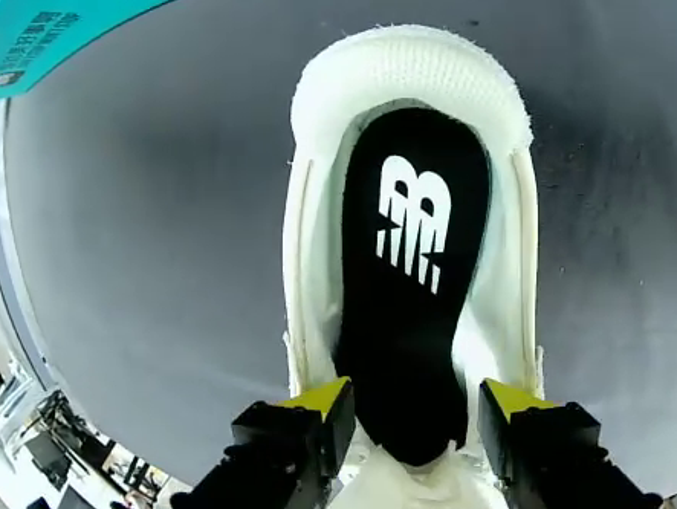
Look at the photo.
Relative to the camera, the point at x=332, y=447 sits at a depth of 8.2 cm.
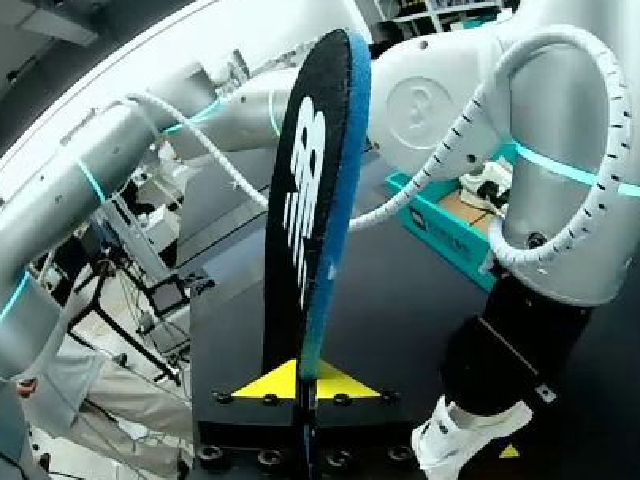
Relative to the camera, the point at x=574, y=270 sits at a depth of 14.0 cm.
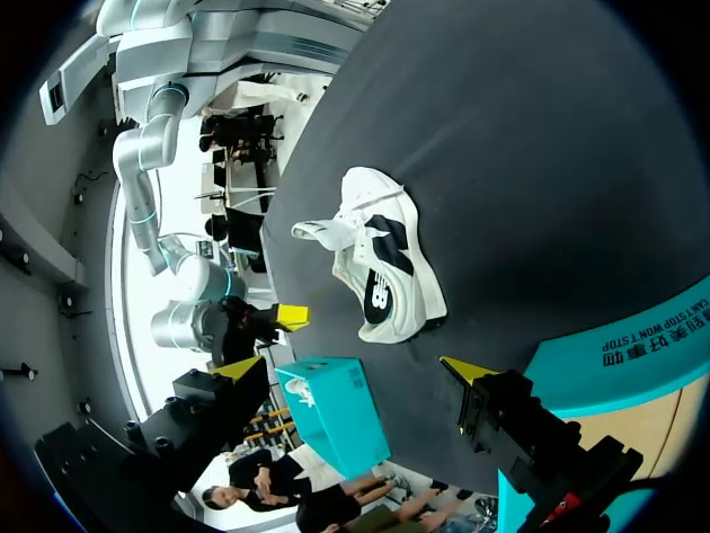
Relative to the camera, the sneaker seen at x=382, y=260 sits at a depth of 30.7 cm.
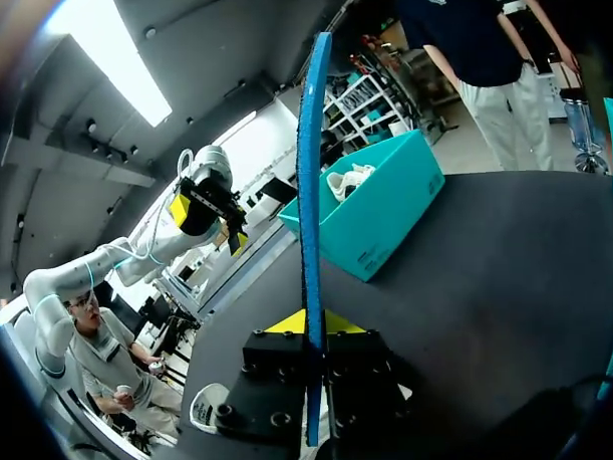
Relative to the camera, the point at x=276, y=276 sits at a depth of 67.4 cm.
